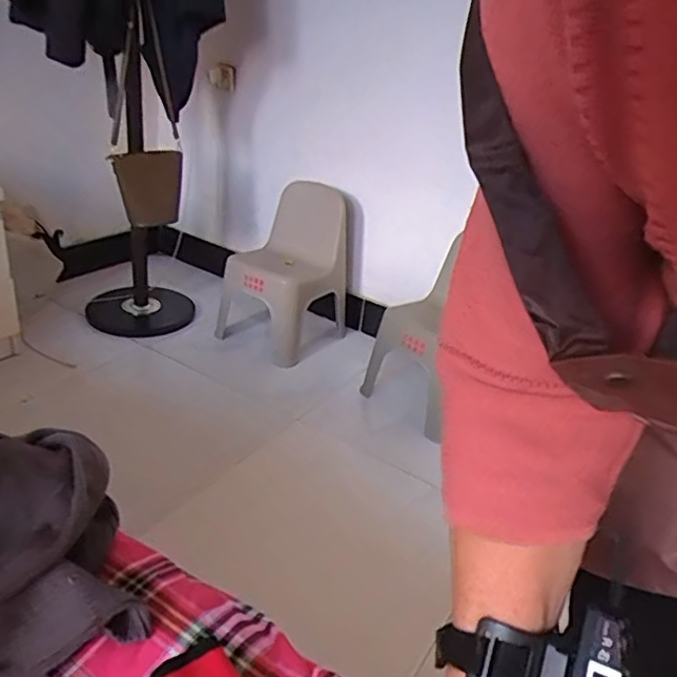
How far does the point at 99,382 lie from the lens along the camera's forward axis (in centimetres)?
165.7

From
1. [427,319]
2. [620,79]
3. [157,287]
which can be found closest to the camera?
[620,79]

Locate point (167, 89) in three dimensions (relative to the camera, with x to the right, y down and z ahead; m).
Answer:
(-0.517, -0.753, 1.845)

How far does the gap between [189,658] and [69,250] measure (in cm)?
183.4

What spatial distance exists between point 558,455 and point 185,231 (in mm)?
2091

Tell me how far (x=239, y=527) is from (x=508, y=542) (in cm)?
120.0

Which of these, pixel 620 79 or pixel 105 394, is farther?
pixel 105 394

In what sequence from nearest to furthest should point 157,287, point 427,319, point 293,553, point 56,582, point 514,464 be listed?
point 514,464 < point 56,582 < point 293,553 < point 427,319 < point 157,287

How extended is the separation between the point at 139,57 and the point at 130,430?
1.080 metres

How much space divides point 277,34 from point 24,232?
1071 millimetres

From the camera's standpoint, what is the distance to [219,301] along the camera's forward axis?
2079 mm

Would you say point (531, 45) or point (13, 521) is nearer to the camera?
point (531, 45)

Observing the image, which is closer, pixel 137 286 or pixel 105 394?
pixel 105 394

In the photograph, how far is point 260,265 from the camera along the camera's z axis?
185.9 cm

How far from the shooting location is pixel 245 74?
80.39 inches

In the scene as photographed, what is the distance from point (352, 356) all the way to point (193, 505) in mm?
763

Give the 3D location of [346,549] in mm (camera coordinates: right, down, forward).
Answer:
(20, 541, 1565)

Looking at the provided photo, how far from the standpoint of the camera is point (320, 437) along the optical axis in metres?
1.643

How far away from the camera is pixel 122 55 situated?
5.770 feet

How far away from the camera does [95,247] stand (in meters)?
2.205

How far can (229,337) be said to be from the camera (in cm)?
198.1

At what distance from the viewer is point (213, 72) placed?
6.758 feet

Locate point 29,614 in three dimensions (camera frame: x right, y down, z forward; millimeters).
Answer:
(-256, 229, 506)
